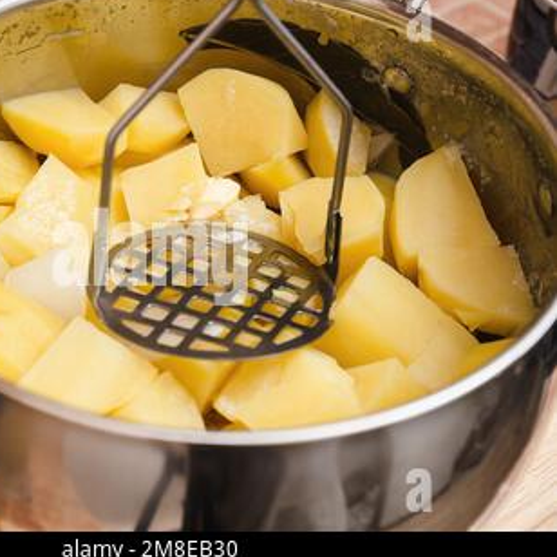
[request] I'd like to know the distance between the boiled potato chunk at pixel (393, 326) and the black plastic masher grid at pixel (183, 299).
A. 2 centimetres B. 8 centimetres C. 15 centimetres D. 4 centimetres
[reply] B.
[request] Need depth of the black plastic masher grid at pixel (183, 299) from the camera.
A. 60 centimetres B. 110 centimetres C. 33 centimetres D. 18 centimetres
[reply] A.
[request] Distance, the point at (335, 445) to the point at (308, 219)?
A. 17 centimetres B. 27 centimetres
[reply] A.
